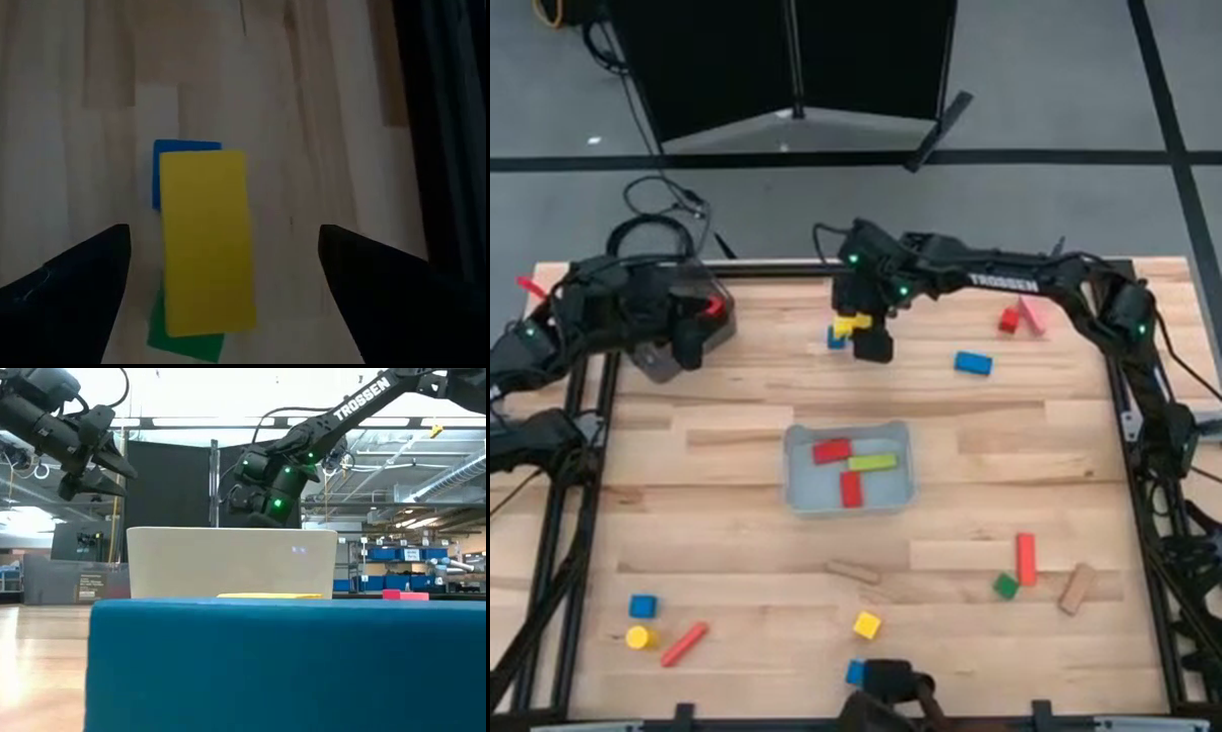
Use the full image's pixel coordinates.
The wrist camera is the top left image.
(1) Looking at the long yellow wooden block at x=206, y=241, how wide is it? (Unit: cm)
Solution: Best guess: 3.0 cm.
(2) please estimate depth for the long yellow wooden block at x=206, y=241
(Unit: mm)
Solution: Maybe 113 mm.
